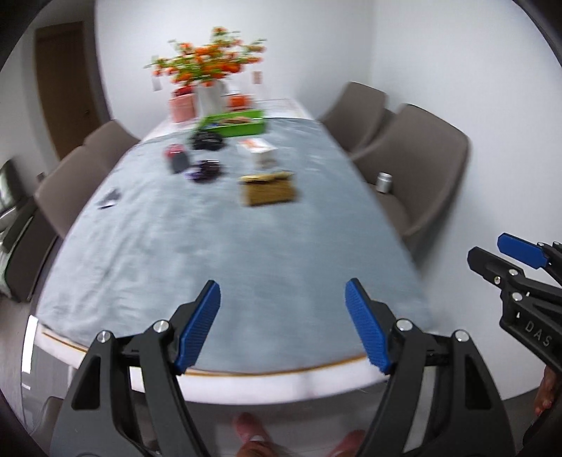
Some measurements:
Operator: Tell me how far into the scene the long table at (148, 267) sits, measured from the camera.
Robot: Its depth is about 307 mm.
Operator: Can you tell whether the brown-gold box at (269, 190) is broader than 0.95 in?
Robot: yes
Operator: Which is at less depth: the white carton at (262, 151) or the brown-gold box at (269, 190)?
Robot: The brown-gold box, I think.
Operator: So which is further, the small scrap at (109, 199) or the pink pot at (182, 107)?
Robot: The pink pot is deeper.
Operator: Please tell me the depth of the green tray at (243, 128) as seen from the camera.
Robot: The camera is 643 mm from the green tray at (243, 128).
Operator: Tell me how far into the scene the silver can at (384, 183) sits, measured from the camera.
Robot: Looks like 870 mm.
